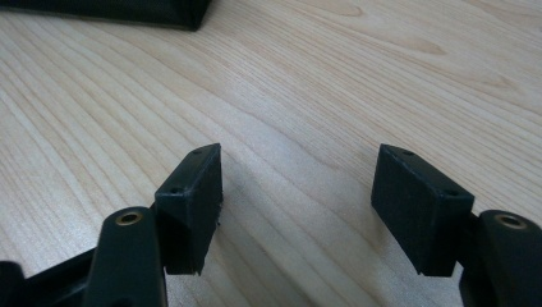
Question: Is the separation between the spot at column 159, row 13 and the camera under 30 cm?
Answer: yes

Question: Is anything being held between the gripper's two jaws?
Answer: No, the space between the jaws is empty.

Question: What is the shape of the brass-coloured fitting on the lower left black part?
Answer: The fitting is ring-shaped.

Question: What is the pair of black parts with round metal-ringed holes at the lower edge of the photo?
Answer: They are the fingers of a gripper.

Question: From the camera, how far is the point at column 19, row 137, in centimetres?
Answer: 12.2 cm

